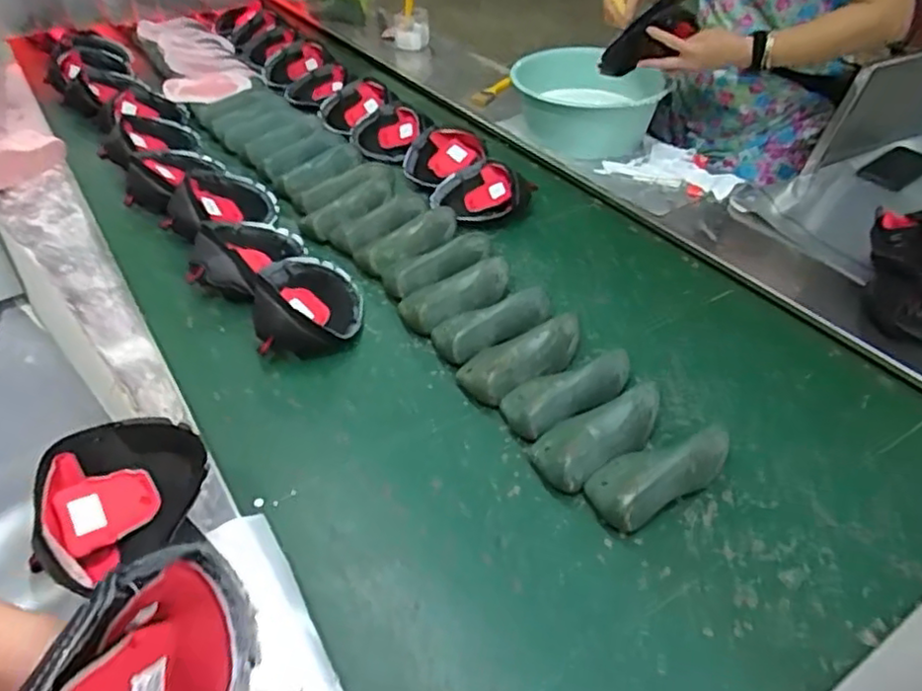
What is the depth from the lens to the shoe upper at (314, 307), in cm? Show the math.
Opposite edges: (252, 307), (363, 307)
Actual size across the line of sight ≈ 15.4 cm
Size in pixels = 363 − 252 = 111 px
Focal length ≈ 660 px
Depth = focal length × actual size ÷ size in pixels = 660 × 15.4 ÷ 111 = 91.6 cm
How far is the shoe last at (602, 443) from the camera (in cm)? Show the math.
Opposite edges: (539, 474), (659, 393)
Actual size across the line of sight ≈ 16.7 cm
Size in pixels = √((659 − 539)² + (474 − 393)²) = 145 px
Depth = focal length × actual size ÷ size in pixels = 660 × 16.7 ÷ 145 = 76.0 cm
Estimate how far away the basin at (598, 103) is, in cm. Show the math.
Opposite edges: (512, 84), (666, 84)
Actual size across the line of sight ≈ 32.4 cm
Size in pixels = 666 − 512 = 154 px
Depth = focal length × actual size ÷ size in pixels = 660 × 32.4 ÷ 154 = 138.9 cm
